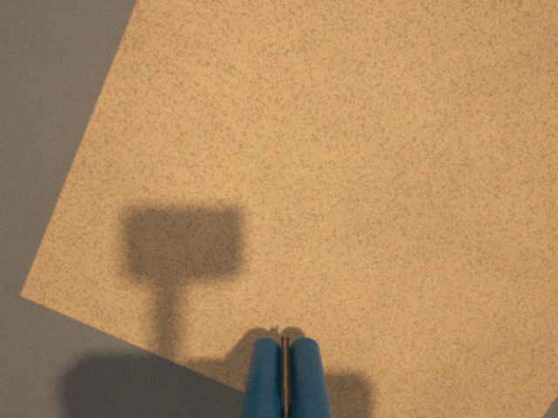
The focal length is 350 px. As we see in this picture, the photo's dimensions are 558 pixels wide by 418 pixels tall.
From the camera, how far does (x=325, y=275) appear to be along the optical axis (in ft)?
0.52

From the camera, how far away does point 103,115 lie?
0.14 metres

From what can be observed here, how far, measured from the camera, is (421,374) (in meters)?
0.17

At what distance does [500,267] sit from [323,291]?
8.2cm

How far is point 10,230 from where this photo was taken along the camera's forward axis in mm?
191

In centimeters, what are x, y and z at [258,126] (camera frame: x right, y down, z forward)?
(-0.9, -3.5, 14.6)

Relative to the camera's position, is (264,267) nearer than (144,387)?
Yes

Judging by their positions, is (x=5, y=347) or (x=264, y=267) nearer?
(x=264, y=267)

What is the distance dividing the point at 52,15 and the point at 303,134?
0.14 meters

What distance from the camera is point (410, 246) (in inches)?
6.18

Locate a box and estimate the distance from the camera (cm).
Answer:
(326, 198), 15.3 cm

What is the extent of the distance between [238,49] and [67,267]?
12.1 cm

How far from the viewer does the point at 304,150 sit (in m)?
0.15

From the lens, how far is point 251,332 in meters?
0.16

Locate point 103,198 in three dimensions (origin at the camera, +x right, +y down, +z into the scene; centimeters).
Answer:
(-7.6, -0.5, 15.1)

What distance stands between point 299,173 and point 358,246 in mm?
42

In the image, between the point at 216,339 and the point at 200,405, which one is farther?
the point at 200,405

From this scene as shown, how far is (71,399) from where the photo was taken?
0.690ft
